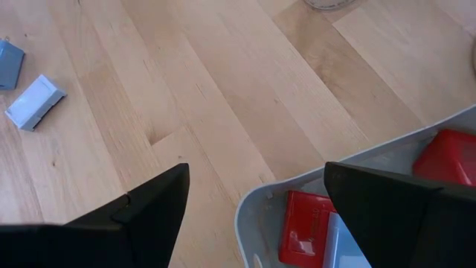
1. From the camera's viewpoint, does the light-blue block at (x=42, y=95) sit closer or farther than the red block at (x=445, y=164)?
farther
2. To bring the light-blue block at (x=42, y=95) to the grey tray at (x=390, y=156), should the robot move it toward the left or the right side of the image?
right
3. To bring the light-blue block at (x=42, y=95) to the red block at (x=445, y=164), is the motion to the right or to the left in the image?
right
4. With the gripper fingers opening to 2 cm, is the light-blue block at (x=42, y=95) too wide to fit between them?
yes
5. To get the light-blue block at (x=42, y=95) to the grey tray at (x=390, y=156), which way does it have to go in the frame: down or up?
down
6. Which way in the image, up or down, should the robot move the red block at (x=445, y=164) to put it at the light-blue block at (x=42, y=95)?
up
